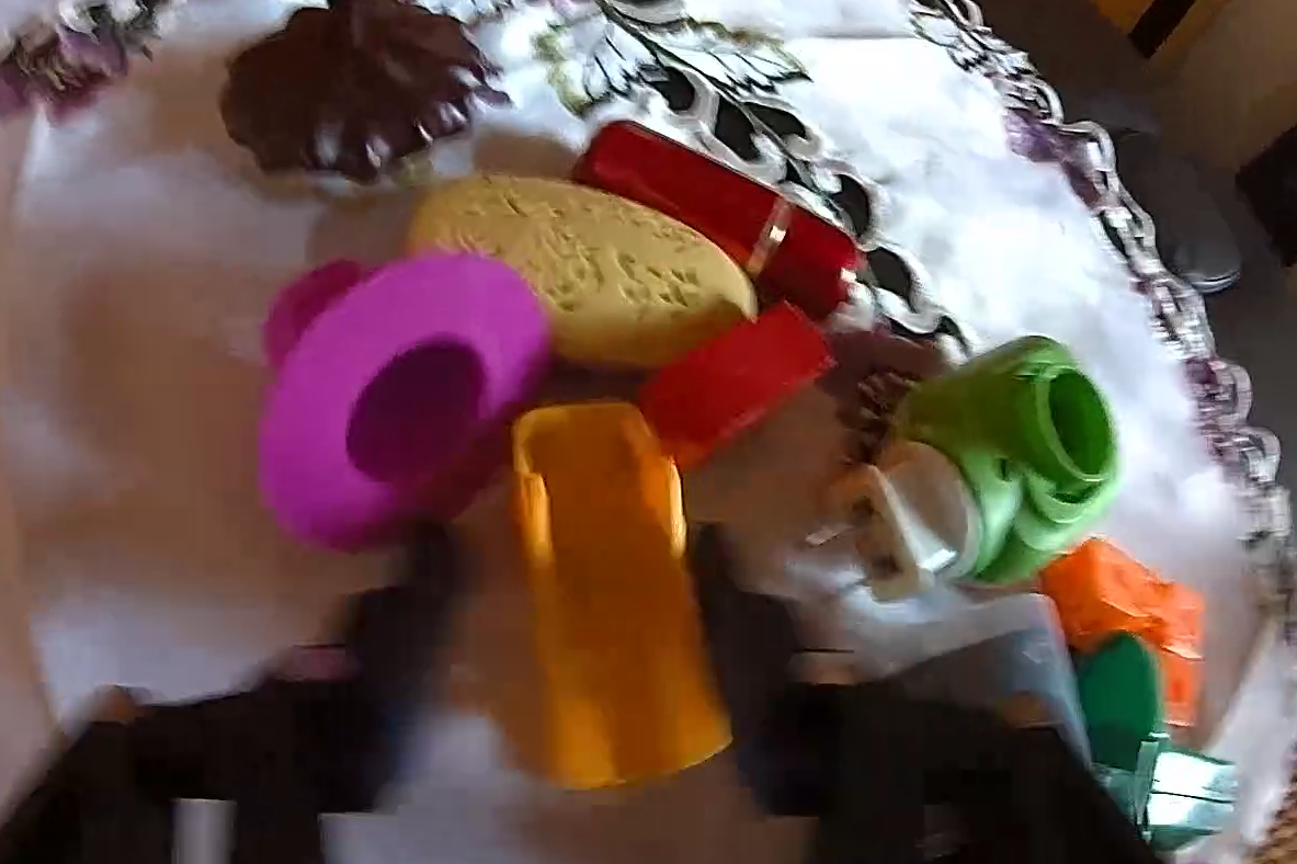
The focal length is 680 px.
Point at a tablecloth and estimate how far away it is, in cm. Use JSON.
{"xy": [23, 305], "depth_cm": 12.5}
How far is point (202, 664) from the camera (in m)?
0.10
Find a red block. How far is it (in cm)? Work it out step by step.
Pixel: (730, 378)
Edge pixels: (710, 339), (762, 417)
Span in pixels = √((762 − 710)² + (417 − 339)²) = 94 px
Real span ≈ 1.7 cm
Distance = focal length × real span / span in pixels = 680 × 1.7 / 94 = 12.3 cm
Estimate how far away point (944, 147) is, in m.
0.21
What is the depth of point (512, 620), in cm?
12.0
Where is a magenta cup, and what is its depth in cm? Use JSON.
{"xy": [401, 398], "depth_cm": 11.4}
